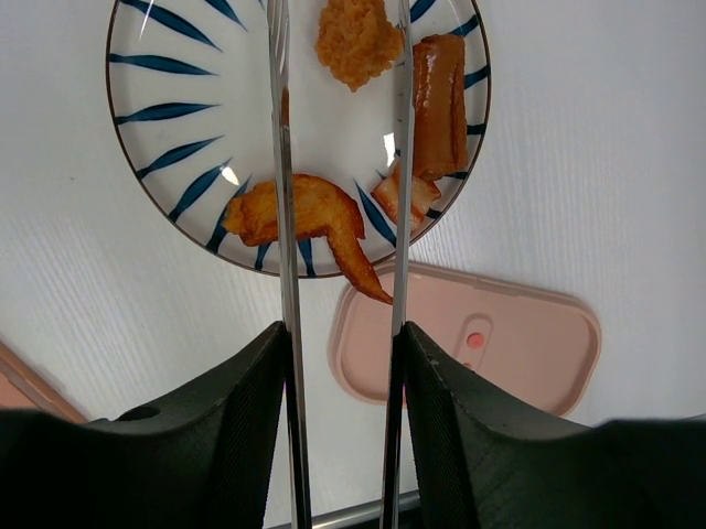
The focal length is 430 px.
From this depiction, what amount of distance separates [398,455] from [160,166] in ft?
0.82

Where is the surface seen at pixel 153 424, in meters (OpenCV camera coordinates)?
(-0.029, 0.023, 0.062)

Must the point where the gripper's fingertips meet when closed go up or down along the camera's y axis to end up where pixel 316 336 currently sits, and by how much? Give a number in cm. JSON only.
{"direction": "down", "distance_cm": 2.5}

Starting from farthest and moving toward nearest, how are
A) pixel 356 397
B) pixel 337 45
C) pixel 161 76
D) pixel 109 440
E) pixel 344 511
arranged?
pixel 344 511 > pixel 356 397 > pixel 161 76 > pixel 337 45 > pixel 109 440

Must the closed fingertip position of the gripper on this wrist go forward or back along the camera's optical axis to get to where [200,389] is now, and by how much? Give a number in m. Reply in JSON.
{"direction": "back", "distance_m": 0.062}

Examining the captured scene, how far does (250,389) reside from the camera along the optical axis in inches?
3.46

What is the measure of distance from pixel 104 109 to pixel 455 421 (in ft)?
0.82

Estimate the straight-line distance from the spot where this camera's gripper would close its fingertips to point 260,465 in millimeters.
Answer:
60

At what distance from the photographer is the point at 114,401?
0.931ft

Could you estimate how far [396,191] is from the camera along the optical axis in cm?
24.7

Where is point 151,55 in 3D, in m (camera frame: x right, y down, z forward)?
(-0.105, -0.111, 0.223)

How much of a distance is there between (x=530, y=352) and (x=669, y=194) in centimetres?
13.9

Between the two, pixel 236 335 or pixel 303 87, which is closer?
pixel 303 87

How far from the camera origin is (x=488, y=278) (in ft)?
0.94

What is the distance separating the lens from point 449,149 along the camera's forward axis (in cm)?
23.3

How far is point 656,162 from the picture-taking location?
0.905ft

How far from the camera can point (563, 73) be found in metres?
0.25

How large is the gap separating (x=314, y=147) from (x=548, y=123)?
14.3 centimetres

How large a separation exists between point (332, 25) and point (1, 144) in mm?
192

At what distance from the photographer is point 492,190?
269 mm

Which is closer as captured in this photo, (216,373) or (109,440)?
(109,440)

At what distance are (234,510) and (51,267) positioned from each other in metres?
0.24

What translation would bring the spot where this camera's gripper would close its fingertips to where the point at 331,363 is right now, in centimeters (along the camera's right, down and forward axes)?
(-1.1, 4.4, 14.2)

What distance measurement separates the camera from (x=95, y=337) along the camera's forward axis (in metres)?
0.27

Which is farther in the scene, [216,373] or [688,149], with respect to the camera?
[688,149]

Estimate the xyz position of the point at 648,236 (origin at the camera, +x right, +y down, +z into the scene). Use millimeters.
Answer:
(200, -22, 290)

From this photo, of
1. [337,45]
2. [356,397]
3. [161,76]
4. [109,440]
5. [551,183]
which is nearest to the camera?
[109,440]
